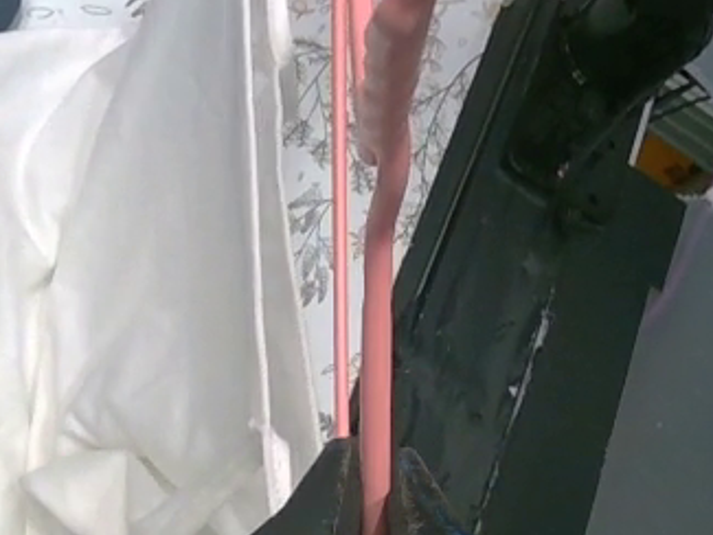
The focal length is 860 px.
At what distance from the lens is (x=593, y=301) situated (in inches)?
17.92

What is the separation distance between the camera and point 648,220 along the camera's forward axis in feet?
1.605

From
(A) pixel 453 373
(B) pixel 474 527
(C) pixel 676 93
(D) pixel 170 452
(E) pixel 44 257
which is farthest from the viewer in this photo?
(C) pixel 676 93

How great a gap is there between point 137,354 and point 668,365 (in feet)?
0.939

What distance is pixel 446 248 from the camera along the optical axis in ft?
1.427

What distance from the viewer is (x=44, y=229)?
354mm

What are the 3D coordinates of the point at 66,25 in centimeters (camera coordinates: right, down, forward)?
(-12.9, -10.7, 40.0)

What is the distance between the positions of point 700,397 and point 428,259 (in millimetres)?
173

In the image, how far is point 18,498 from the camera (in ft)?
0.986

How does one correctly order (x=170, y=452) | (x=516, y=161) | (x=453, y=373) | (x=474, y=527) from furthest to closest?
(x=516, y=161) → (x=453, y=373) → (x=474, y=527) → (x=170, y=452)

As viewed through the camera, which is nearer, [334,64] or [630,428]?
[334,64]

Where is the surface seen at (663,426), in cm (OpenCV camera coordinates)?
(16.3, 8.4, 44.4)

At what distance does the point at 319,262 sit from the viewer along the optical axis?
1.321 ft

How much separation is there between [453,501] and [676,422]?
143 millimetres

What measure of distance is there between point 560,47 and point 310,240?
0.199 metres

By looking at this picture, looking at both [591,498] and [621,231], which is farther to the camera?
[621,231]

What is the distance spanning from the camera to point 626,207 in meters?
0.487

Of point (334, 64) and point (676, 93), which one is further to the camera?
point (676, 93)

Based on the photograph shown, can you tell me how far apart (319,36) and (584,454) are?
0.249 meters

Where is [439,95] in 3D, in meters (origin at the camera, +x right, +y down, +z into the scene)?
(0.044, -0.090, 0.465)

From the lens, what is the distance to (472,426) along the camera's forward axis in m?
0.404

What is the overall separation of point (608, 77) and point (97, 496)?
346 mm

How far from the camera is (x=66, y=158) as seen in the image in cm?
37.0
